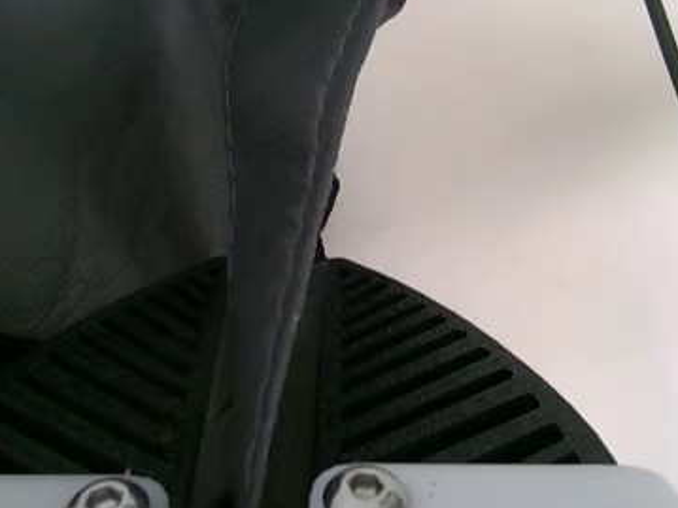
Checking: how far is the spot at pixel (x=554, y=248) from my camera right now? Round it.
Roughly 42 cm.
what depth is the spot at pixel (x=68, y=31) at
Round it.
Roughly 22 cm.
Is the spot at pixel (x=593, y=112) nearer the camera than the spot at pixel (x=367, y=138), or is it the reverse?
The spot at pixel (x=367, y=138).
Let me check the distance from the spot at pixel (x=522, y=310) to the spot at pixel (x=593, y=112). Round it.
Roughly 14 cm.
